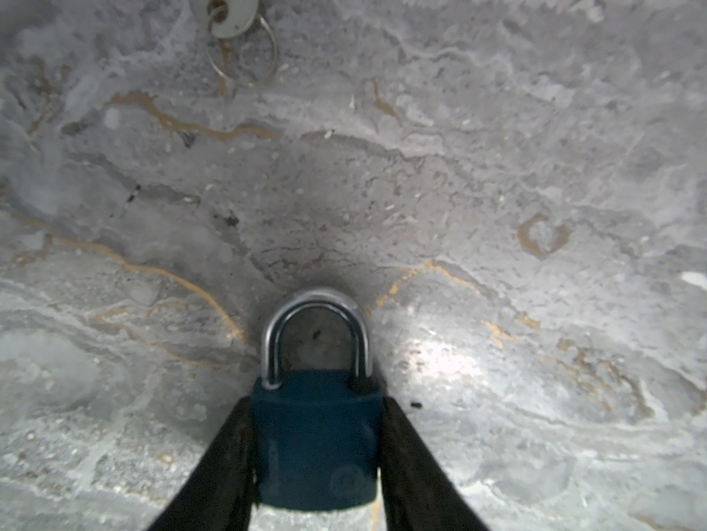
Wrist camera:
Give me the depth of the point at (431, 37). (in inches) -> 3.0 inches
How far does the camera sit from the blue padlock near (314, 441) in inches? -> 3.3 inches
the camera and the point at (503, 161) more than 1.6 inches apart? -> yes
Please determine how far apart the blue padlock near (314, 441) and the silver shackle near (314, 322) are. (in inches) -> 1.2 inches
How far from the camera would you say the silver shackle near (314, 322) is in inches? -> 3.6 inches
The point at (431, 37) is how far from the point at (661, 179) in inches? -> 2.9 inches
